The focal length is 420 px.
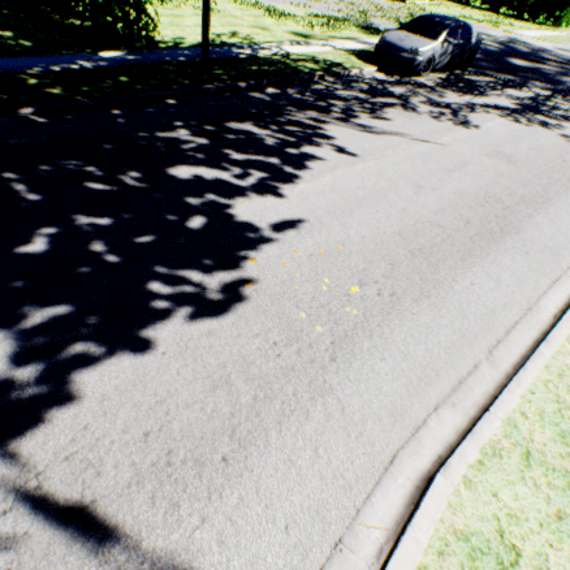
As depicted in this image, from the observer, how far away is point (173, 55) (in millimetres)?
11632

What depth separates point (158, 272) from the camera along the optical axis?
509cm

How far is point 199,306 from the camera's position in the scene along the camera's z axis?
4.79 m

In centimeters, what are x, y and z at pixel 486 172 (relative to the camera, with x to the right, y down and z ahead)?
(433, -244, 897)

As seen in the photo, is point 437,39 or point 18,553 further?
point 437,39

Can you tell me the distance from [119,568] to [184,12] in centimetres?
1917

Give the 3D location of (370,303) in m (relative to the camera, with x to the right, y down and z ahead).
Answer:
(1.07, 0.23, 5.29)

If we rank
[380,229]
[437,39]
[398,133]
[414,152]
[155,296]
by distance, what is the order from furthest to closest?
1. [437,39]
2. [398,133]
3. [414,152]
4. [380,229]
5. [155,296]

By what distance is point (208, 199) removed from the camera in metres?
6.49

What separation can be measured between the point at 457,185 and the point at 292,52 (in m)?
8.74

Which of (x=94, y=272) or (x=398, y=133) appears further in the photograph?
(x=398, y=133)

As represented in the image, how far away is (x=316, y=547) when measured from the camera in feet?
10.4

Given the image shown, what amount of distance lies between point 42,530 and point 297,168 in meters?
6.49

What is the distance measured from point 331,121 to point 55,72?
6429mm

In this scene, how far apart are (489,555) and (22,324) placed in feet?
15.2

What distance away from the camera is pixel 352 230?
6457mm

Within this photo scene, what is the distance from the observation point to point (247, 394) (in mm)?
4048

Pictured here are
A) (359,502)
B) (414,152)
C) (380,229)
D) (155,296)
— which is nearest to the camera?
(359,502)

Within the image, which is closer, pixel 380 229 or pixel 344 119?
pixel 380 229

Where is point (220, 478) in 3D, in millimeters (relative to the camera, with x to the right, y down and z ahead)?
(-525, 1563, 3420)

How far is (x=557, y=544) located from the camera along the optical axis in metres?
3.38

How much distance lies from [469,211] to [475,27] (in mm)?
25164

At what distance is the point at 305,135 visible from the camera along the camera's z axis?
8.96 meters
